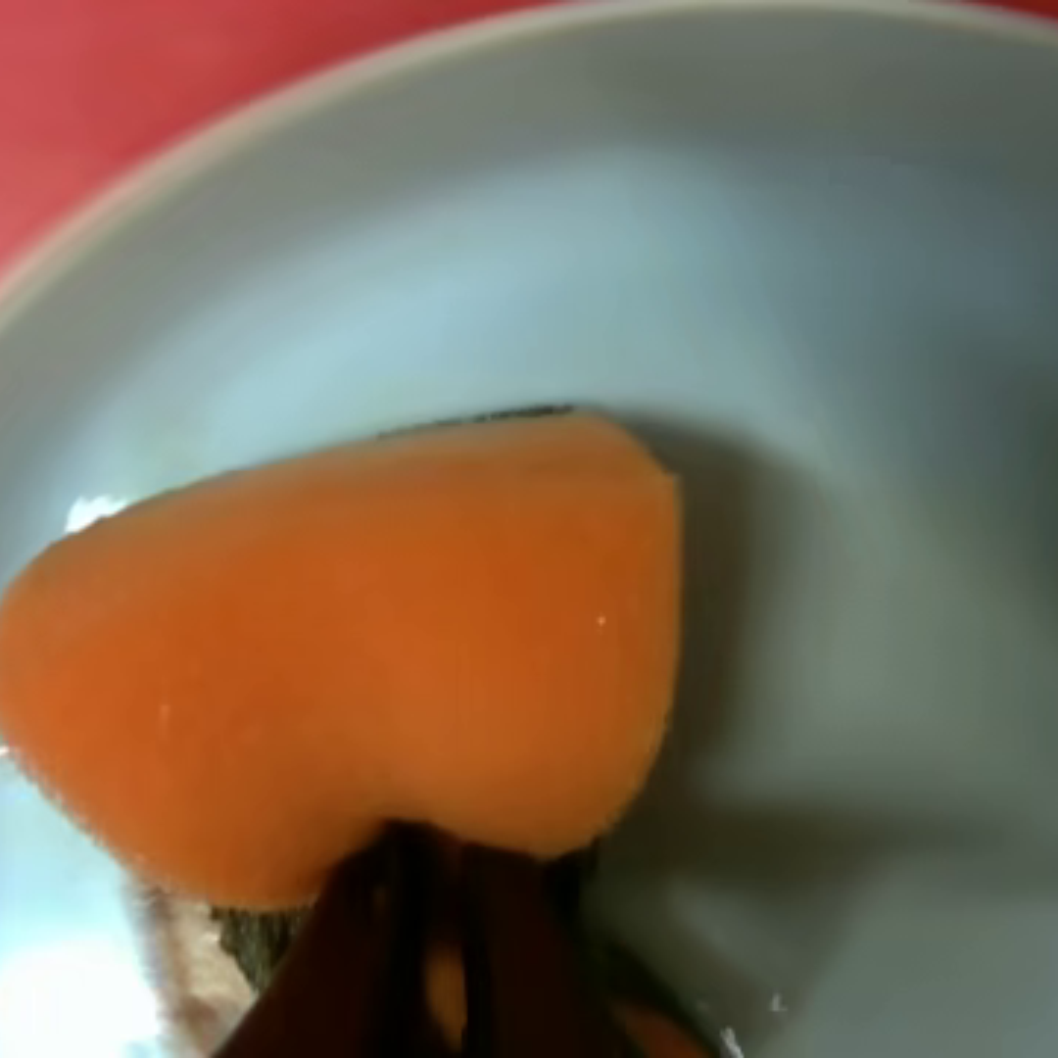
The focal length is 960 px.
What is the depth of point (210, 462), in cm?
9.8
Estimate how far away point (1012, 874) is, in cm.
10.2
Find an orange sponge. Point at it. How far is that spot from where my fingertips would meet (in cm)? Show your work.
Where the fingertips would meet: pixel (431, 870), depth ≈ 9.5 cm
Orange sponge: pixel (342, 645), depth ≈ 9.2 cm
Forward = object depth - fingertip depth = 9.2 - 9.5 = -0.3 cm
Right of the fingertips ≈ -0.9 cm
Down from the fingertips ≈ -2.3 cm
Straight-line distance = √(forward² + right² + down²) = √((-0.3)² + (-0.9)² + (-2.3)²) = 2.5 cm
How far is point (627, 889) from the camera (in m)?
0.104
